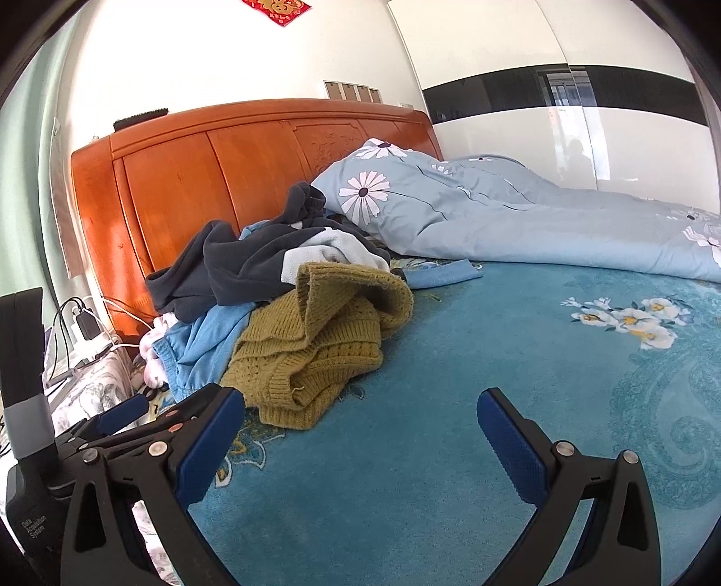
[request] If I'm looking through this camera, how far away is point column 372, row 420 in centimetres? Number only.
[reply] 24.2
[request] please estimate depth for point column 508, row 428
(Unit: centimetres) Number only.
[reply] 7.8
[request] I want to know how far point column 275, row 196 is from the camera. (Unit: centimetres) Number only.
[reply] 74.5
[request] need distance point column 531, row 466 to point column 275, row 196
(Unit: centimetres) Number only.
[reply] 84.1
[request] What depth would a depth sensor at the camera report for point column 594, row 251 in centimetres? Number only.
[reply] 37.1
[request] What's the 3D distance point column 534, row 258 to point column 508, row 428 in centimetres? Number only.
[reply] 50.2
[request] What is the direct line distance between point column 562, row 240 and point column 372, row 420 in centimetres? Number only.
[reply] 48.7
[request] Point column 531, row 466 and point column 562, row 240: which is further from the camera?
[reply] point column 562, row 240
